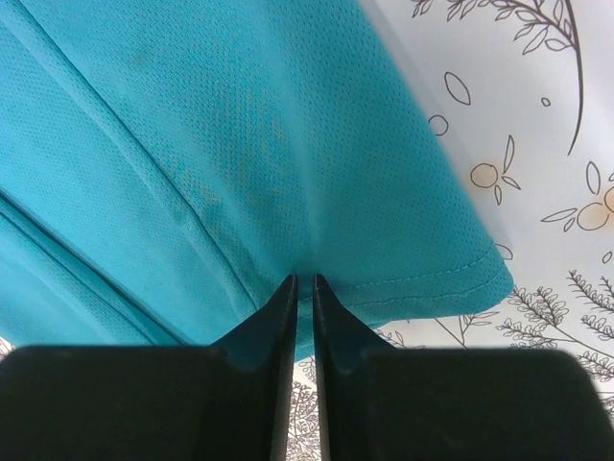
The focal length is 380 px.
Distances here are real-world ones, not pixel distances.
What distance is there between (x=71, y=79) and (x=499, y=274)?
164 millimetres

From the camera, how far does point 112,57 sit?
0.123m

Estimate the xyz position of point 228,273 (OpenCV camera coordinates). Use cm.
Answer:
(-3.3, 1.6, 15.7)

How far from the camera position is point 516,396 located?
0.101 ft

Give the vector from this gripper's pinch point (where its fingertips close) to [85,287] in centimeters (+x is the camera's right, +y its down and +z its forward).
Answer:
(-10.3, 0.6, 2.7)

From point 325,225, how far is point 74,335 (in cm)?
15.2

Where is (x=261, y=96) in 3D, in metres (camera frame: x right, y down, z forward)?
(-0.015, -0.044, 0.120)

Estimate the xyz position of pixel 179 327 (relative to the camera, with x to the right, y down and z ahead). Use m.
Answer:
(-0.062, 0.045, 0.183)

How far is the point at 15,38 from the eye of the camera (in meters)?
0.124

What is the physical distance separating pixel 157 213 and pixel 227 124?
49 mm

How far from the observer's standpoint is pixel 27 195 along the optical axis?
0.159 m

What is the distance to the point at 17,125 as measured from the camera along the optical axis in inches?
5.60

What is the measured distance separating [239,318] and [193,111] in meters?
0.091

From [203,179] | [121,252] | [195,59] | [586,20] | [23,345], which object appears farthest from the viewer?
[23,345]

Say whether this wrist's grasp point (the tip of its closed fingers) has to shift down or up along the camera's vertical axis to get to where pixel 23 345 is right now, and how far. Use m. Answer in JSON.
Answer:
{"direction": "down", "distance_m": 0.042}

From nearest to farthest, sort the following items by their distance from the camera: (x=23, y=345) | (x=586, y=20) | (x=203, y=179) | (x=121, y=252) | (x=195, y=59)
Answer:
1. (x=586, y=20)
2. (x=195, y=59)
3. (x=203, y=179)
4. (x=121, y=252)
5. (x=23, y=345)

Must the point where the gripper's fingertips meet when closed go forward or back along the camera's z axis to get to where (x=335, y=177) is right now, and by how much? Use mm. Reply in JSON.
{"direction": "back", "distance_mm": 23}

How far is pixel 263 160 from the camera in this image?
0.429ft

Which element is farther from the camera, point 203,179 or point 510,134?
point 203,179

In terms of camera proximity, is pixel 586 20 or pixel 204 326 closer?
pixel 586 20

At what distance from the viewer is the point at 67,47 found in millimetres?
124

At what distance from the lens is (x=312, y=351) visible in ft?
0.562

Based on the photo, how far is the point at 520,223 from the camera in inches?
4.89

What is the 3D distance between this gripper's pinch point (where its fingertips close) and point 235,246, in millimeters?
31

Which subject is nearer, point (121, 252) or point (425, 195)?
point (425, 195)

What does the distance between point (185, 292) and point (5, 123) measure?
0.313 feet

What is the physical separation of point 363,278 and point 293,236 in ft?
0.101
